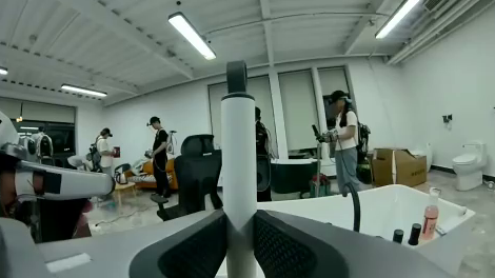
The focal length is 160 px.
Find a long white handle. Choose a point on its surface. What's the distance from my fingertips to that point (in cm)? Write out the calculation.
Where the fingertips would meet: at (231, 203), depth: about 10.7 cm
Long white handle: at (237, 140), depth: about 9.6 cm
Forward = object depth - fingertip depth = 9.6 - 10.7 = -1.1 cm
Right of the fingertips: about 0.5 cm
Down from the fingertips: about -4.6 cm
Distance = sqrt(forward^2 + right^2 + down^2) = sqrt((-1.1)^2 + 0.5^2 + (-4.6)^2) = 4.8 cm
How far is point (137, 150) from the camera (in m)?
4.00
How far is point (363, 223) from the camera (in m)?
0.66
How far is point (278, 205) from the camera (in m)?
1.09
